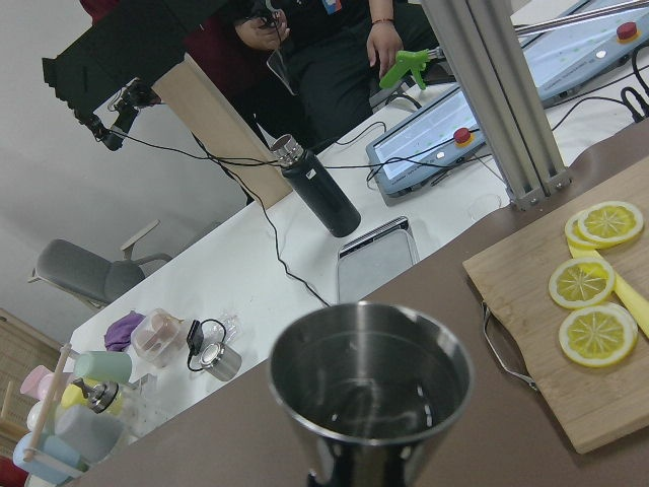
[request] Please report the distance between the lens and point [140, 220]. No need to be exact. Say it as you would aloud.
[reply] Two thousand five hundred sixty-six millimetres
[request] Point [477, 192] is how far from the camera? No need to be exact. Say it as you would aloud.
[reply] Eight hundred seven millimetres
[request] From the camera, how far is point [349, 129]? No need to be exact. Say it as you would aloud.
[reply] One thousand two hundred sixty-three millimetres
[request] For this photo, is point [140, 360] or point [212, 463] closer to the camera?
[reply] Point [212, 463]
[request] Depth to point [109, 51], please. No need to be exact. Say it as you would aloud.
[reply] Nine hundred fifty-two millimetres
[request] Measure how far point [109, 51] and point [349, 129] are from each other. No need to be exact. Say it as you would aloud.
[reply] Five hundred ninety-six millimetres
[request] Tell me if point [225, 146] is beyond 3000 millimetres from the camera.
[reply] No
